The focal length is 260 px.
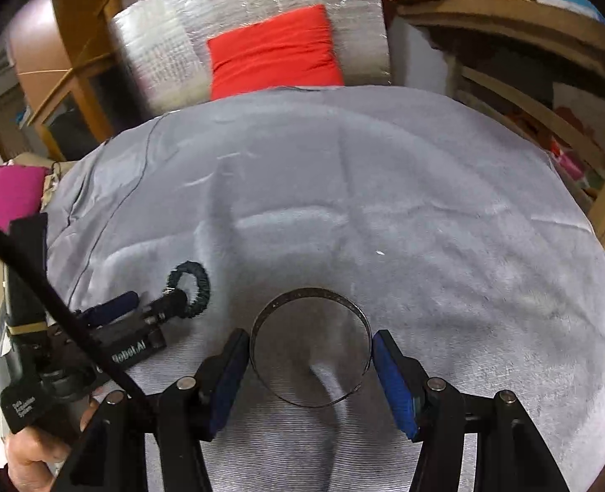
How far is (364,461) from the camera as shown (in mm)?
100

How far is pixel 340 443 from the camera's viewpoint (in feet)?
0.365

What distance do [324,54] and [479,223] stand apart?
0.691m

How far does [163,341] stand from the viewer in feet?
0.447

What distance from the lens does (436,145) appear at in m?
0.284

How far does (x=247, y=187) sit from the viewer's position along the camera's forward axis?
30.2 cm

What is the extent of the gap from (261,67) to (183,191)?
0.527 metres

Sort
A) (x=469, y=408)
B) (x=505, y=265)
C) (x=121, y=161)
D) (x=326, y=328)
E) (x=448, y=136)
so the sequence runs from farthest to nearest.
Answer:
(x=121, y=161) → (x=448, y=136) → (x=505, y=265) → (x=326, y=328) → (x=469, y=408)

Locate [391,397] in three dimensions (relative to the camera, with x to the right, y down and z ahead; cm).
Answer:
(3.4, 5.7, 8.1)

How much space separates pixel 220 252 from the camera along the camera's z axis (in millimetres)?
230

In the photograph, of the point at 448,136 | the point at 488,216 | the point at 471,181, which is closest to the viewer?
the point at 488,216

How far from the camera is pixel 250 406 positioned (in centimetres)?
13.9

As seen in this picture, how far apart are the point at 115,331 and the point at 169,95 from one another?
3.578ft

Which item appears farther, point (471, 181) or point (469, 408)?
point (471, 181)

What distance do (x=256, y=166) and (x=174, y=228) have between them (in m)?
0.135

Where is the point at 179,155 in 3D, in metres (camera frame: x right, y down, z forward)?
(-0.264, -0.198, 0.483)

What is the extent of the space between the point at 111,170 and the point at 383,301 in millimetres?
703

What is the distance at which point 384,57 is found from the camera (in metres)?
0.692

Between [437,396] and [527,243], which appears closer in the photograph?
[437,396]

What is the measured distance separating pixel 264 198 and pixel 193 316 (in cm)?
14.5

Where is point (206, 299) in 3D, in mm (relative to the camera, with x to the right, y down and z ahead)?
(-79, 43, 198)

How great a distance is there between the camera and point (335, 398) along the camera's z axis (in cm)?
12.1

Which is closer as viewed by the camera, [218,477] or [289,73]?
[218,477]
